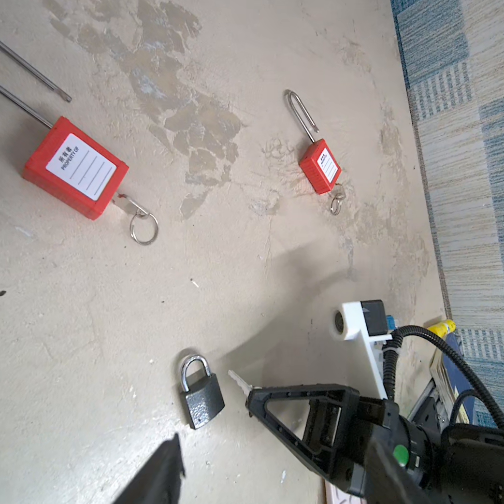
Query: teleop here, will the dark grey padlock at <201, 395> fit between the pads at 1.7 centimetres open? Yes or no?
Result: no
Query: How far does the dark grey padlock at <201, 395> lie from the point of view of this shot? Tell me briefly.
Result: Looking through the camera, the dark grey padlock at <201, 395> is about 256 millimetres away.
